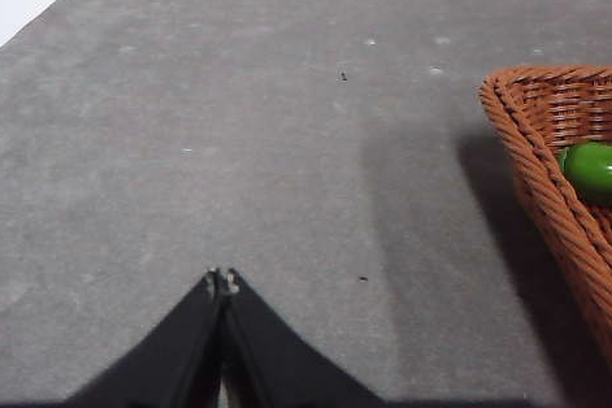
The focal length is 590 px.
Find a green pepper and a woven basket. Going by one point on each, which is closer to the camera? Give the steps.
Green pepper: at (594, 168), depth ≈ 31.1 cm
Woven basket: at (545, 109), depth ≈ 34.9 cm
Comparison: 31.1 < 34.9
Answer: green pepper
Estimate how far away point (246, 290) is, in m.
0.12
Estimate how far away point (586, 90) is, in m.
0.35
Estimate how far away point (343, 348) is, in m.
0.26
